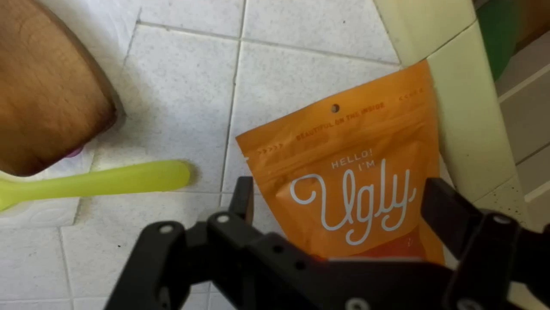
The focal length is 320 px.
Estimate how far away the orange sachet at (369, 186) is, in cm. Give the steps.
Real size ~ 12.9 cm
Endpoints: (277, 222), (438, 160)
Size in the image = sqrt((438 - 277)**2 + (222 - 160)**2) = 173 px
Distance from the camera = focal length * real size / size in the image = 320 * 12.9 / 173 = 23.9 cm
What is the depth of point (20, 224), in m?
0.21
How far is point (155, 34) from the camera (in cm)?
17.3
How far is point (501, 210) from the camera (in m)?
0.29
